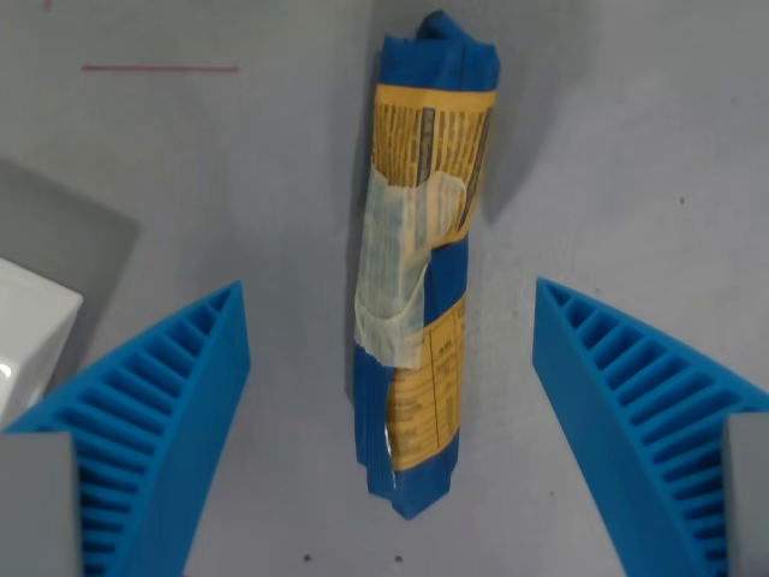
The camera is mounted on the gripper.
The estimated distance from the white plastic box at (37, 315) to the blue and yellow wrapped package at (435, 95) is 14 centimeters.
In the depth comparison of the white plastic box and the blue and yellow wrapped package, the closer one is the blue and yellow wrapped package.
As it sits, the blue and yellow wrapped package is 4 centimeters tall.
